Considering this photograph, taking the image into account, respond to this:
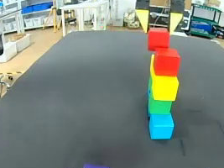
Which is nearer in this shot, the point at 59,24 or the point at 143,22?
the point at 143,22

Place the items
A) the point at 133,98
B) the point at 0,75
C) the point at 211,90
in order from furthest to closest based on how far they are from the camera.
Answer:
the point at 0,75
the point at 211,90
the point at 133,98

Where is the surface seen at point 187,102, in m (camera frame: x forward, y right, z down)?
(0.327, 0.148, 0.033)

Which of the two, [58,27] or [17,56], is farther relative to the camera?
[58,27]

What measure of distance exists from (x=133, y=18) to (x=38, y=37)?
2153mm

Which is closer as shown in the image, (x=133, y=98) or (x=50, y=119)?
(x=50, y=119)

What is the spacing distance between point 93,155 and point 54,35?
12.221 ft

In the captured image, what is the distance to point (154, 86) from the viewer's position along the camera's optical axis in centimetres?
23.3

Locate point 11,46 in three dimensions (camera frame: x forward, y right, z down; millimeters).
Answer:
(2687, -1761, -705)

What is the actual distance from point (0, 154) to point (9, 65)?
2.684 meters

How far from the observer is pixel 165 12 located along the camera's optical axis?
347.0cm

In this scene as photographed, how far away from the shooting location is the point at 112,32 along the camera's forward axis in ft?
2.468

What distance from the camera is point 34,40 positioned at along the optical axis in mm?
3428

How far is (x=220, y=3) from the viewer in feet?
12.169

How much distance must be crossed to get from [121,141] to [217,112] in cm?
19.9

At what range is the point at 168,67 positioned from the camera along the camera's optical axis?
22.3 centimetres

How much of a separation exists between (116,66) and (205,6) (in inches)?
164.41

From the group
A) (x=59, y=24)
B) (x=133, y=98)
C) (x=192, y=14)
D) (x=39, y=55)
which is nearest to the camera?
(x=133, y=98)

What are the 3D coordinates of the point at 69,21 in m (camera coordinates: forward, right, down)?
(3.052, -0.807, -1.151)

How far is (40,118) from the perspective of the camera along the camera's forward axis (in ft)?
0.987

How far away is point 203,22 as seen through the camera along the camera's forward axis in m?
3.684

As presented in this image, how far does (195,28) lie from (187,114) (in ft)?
13.562

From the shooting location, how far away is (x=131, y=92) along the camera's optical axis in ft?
1.185
